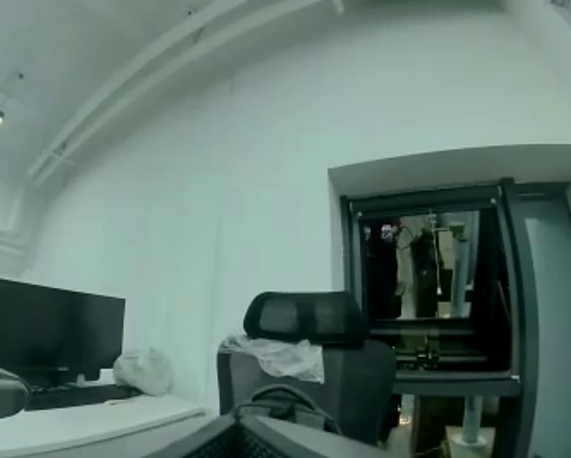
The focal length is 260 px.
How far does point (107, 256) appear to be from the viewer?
1658 mm

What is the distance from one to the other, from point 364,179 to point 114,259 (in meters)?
1.669

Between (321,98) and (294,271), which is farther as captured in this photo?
(321,98)

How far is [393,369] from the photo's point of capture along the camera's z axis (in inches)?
24.00

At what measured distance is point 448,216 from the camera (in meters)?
1.199

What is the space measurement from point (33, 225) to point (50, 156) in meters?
1.195

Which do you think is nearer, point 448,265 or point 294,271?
point 294,271

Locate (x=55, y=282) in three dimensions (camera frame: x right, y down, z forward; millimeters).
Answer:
(-2349, 430, 2008)

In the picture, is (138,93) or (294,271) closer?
(294,271)

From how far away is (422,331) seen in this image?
109.1 cm

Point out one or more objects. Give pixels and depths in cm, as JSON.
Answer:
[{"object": "bag", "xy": [280, 400], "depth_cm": 48.5}]

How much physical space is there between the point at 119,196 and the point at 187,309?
4.219 feet

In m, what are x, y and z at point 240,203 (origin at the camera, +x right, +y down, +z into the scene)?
(-0.212, -0.127, 1.255)

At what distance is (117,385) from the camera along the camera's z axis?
0.890 metres

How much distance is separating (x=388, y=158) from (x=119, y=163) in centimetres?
212.7

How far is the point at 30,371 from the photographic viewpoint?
60.6 centimetres

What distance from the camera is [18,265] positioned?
2.413m

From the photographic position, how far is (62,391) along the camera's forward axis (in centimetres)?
64.2
